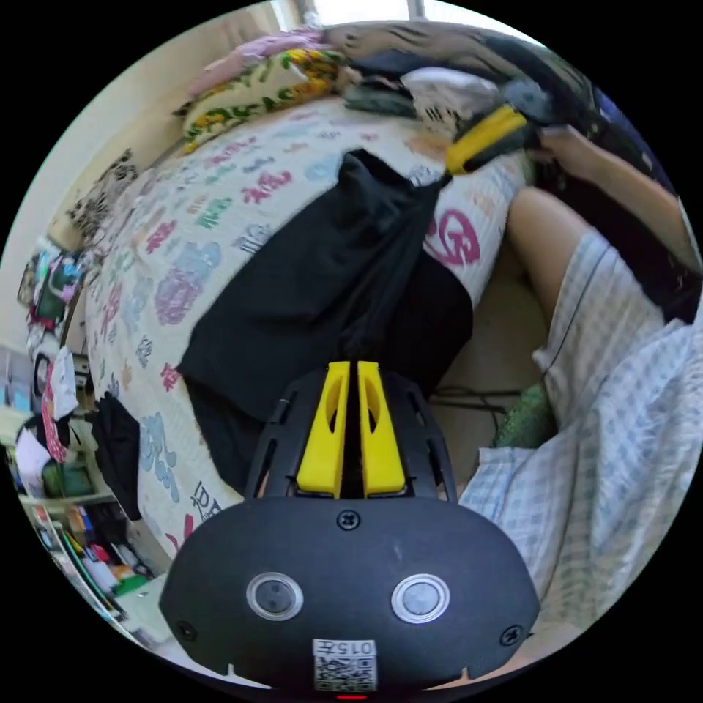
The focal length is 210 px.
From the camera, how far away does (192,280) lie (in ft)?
1.040

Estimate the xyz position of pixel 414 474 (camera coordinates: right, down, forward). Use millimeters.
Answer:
(21, 40, 63)

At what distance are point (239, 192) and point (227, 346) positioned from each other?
0.397 meters

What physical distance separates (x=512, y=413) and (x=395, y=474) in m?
0.284

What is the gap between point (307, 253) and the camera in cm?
28.1

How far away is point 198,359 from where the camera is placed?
0.864 feet

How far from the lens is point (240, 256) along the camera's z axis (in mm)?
306

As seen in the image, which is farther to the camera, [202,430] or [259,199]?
[259,199]

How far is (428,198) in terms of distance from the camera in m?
0.274

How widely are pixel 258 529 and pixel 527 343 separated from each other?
1059 millimetres

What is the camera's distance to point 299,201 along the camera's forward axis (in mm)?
309

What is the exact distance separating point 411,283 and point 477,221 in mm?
204

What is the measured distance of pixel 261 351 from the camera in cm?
26.4

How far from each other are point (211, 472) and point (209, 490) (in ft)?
0.116

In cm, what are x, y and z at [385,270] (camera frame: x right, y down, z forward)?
(4.3, -12.0, 26.0)

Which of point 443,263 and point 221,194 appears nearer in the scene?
point 443,263

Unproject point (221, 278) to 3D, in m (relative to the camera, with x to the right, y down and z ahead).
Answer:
(-0.235, -0.144, 0.305)

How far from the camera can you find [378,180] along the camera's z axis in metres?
0.292

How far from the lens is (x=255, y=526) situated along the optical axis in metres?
0.043

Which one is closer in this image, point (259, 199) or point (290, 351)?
point (290, 351)

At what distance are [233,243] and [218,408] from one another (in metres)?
0.298
